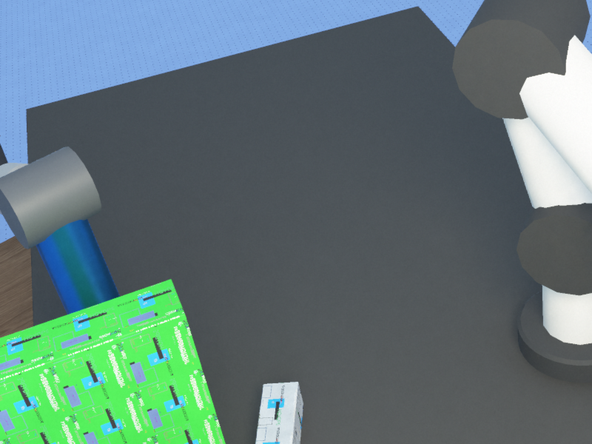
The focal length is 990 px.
Question: Which is closer: pixel (x=301, y=375), pixel (x=2, y=200)?
[A] pixel (x=301, y=375)
[B] pixel (x=2, y=200)
Answer: [B]

Question: Looking at this photo, what's the depth of pixel (x=449, y=83)?
[A] 81.2 cm
[B] 169.3 cm
Answer: [B]

Question: Could you estimate how far pixel (x=482, y=87) is from the camera?
[A] 166.2 cm
[B] 93.8 cm
Answer: [B]

Question: Camera-to-pixel (x=585, y=299) range?
[A] 106.9 cm
[B] 67.1 cm
Answer: [A]

Question: Work out how far pixel (x=81, y=306) is from the camera's viewpoint.
[A] 55.4 cm
[B] 106.4 cm
Answer: [B]

Question: Distance of pixel (x=276, y=433) from the lens?
[A] 11.4 cm
[B] 50.8 cm
[C] 107.3 cm
[D] 24.0 cm
Answer: [C]

Question: Distance, pixel (x=2, y=200) to pixel (x=482, y=87)?
[A] 49.4 cm
[B] 25.1 cm
Answer: [A]

